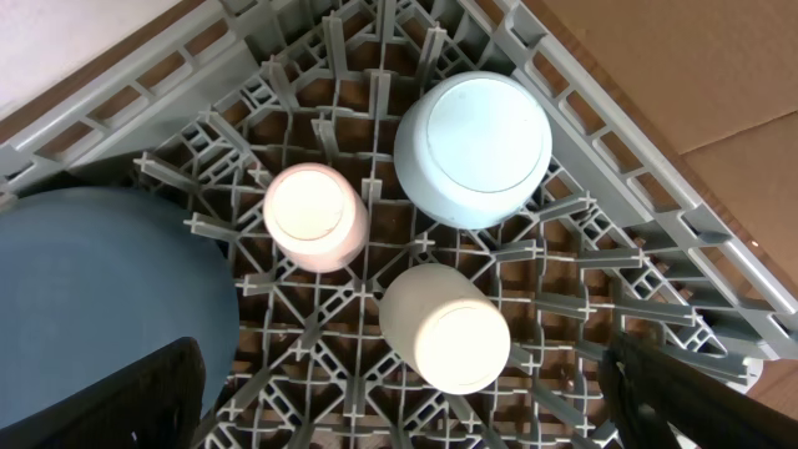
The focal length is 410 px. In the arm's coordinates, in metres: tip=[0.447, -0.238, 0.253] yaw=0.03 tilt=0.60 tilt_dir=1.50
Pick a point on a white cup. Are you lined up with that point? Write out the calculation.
White cup: pixel (442, 323)
Spot straight below the gripper: (377, 315)
Gap right in the picture ≈ 0.035 m
Gap up in the picture ≈ 0.001 m
Picture right, in the arm's axes = (cos(yaw), sin(yaw)) = (cos(0.03), sin(0.03)) = (1.000, 0.030)
Picture up, in the arm's axes = (-sin(yaw), cos(yaw)) = (-0.030, 1.000)
Move = gap right · picture right + gap up · picture up = 0.035 · (1.000, 0.030) + 0.001 · (-0.030, 1.000) = (0.035, 0.002) m
New position = tip + move = (0.447, -0.238) + (0.035, 0.002) = (0.482, -0.236) m
Length of the move = √(0.035² + 0.002²) = 0.035 m
Lined up (within 0.02 m)? 0.035 ≥ 0.02, so no
